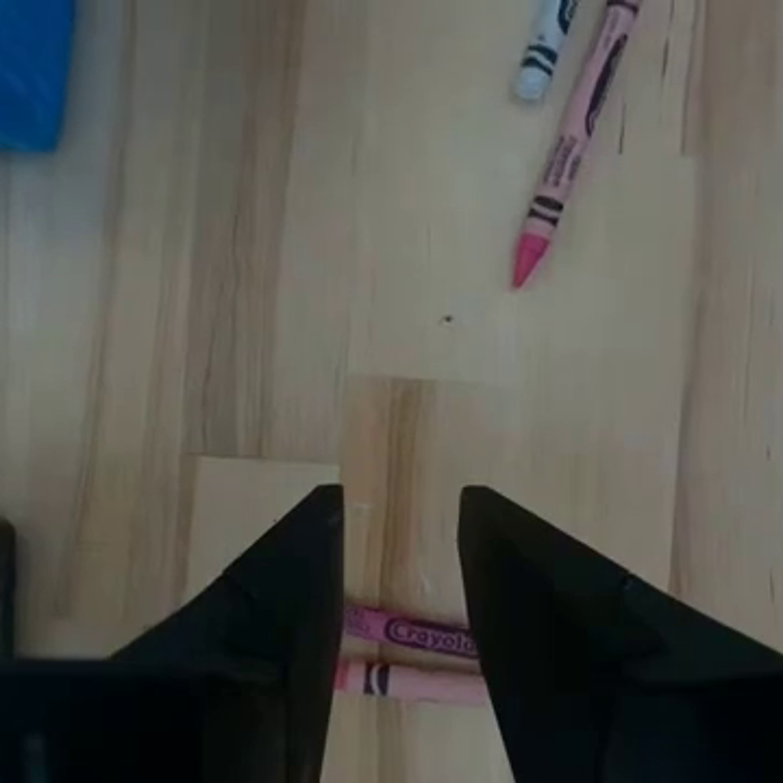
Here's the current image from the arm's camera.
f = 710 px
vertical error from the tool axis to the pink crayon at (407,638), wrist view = 72 mm down.
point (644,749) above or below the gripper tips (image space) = Below.
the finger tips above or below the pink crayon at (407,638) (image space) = Above.
